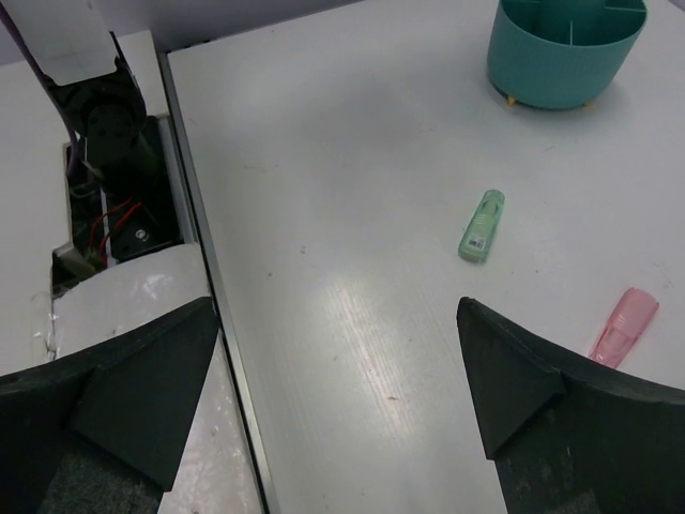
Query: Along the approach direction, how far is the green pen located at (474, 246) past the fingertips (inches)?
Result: 7.0in.
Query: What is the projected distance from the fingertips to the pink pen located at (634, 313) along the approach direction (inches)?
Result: 4.3in.
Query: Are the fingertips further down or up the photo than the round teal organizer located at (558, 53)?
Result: Down.
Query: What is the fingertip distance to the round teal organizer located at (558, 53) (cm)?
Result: 40.6cm.
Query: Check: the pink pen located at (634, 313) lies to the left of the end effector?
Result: Nope.
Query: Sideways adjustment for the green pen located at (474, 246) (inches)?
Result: 4.7in right.
